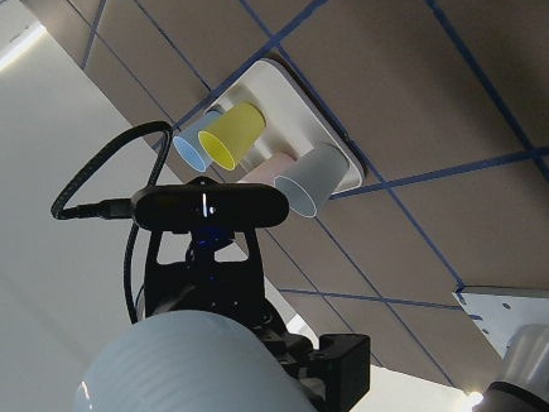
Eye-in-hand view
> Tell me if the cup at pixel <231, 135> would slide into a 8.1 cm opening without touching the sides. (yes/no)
yes
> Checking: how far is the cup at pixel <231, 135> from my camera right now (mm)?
The cup at pixel <231, 135> sits about 873 mm away.
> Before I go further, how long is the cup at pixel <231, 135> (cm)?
It's about 10.0 cm long.
